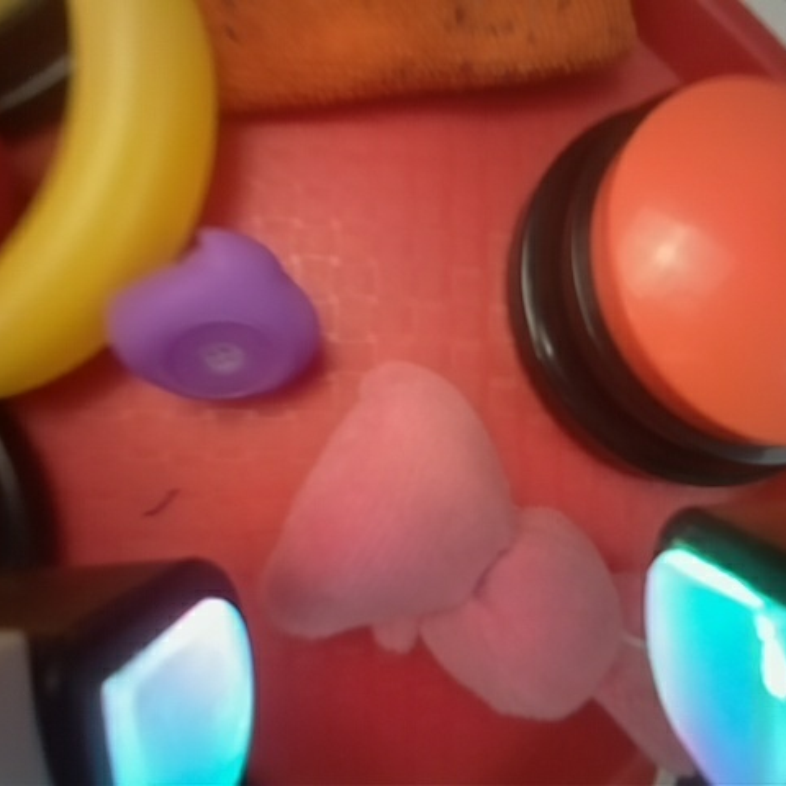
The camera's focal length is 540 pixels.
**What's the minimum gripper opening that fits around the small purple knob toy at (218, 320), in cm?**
3.0 centimeters.

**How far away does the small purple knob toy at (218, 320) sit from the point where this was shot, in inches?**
3.4 inches.

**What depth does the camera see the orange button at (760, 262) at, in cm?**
9.3 centimeters.

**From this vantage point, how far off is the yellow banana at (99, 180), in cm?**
8.6 centimeters.

